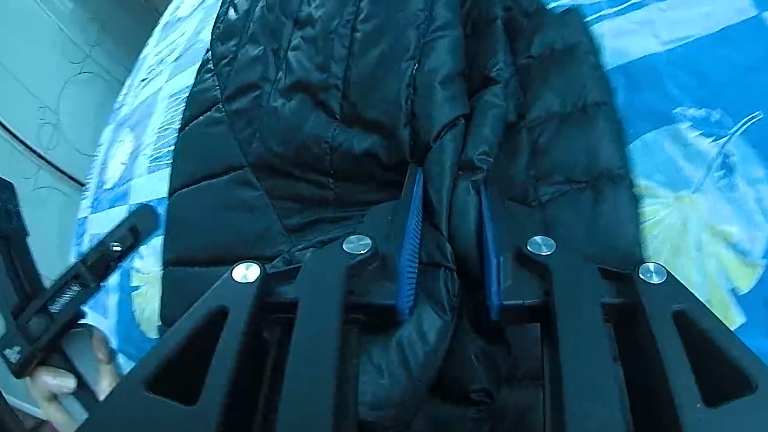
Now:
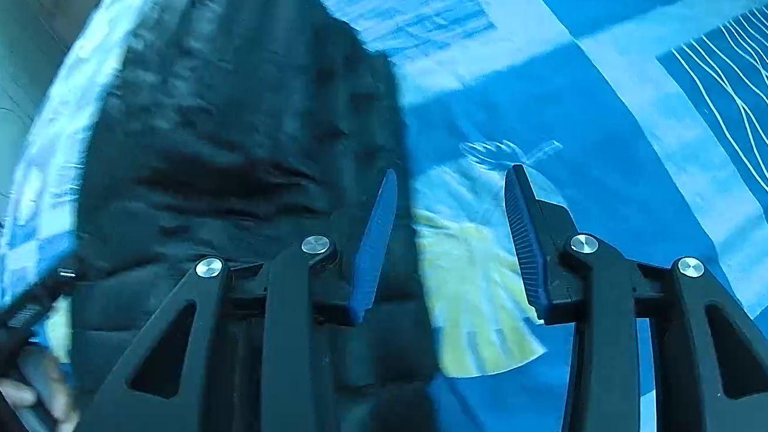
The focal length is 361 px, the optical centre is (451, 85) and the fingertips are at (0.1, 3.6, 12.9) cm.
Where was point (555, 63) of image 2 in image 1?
[745, 33]
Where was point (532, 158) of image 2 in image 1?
[742, 128]
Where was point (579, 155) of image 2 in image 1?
out of view
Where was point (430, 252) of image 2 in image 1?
[648, 222]
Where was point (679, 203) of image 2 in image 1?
out of view
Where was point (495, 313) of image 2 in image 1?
[705, 283]
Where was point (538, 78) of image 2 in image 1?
[733, 47]
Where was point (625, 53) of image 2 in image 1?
out of view
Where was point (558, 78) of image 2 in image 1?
[750, 50]
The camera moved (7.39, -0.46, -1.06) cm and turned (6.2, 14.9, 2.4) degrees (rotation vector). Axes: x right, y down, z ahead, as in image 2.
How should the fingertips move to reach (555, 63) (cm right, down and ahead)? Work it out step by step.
Match in image 1: (745, 33)
Lens distortion: too large to triangulate
Estimated depth ≈ 23.8 cm
Right of the camera ≈ 7.0 cm
Down from the camera ≈ -1.5 cm
From the fingertips = (right, down, depth) - fingertips = (7.0, -1.5, 23.8) - (0.1, 3.6, 12.9) = (6.9, -5.1, 10.9) cm
If I closed now, would that point be between the fingertips? no
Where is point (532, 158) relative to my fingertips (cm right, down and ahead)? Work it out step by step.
Match in image 1: (742, 128)
Lens distortion: too large to triangulate
Estimated depth ≈ 20.0 cm
Right of the camera ≈ 4.6 cm
Down from the camera ≈ 4.2 cm
From the fingertips = (right, down, depth) - fingertips = (4.6, 4.2, 20.0) - (0.1, 3.6, 12.9) = (4.5, 0.6, 7.1) cm
If I closed now, would that point be between the fingertips? no
